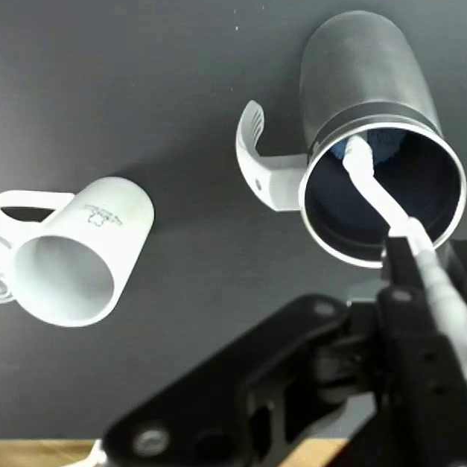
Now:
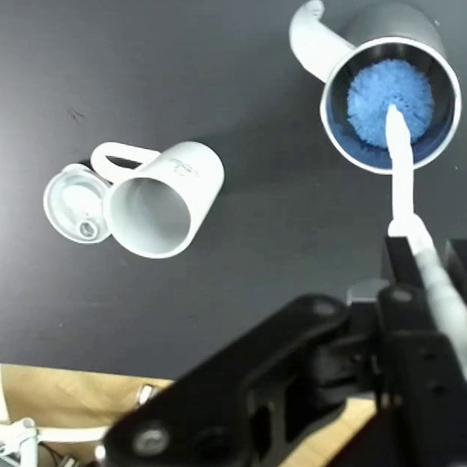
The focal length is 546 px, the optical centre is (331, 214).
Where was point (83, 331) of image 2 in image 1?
[8, 395]
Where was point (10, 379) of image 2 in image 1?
out of view
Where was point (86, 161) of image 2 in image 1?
out of view
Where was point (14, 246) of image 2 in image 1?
out of view
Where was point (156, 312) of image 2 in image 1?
[92, 368]
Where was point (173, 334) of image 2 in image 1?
[114, 389]
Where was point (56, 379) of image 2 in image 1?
hidden
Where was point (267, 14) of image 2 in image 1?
[186, 28]
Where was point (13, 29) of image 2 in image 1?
out of view
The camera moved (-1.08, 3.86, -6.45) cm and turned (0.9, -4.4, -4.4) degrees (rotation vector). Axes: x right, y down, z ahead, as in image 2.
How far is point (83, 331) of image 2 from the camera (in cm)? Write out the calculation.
Same point in image 1: (8, 395)
Lens distortion: small
Without the rotation = (8, 395) rotated by (-0.9, 4.4, 4.4) degrees = (48, 374)
Parallax in y = 374 - 331 = 43 px
Pixels from centre = 374 - 214 = 160 px
Depth = (focal length × move down - pixels from centre × move ahead) / parallax = (546 × 3.86 - 160 × (-6.45)) / 43 = (2107.56 - (-1032)) / 43 = 3139.56 / 43 = 73.0 cm
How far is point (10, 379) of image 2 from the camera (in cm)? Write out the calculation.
Same point in image 1: out of view, so can't triangulate
Depth ≈ 180.1 cm
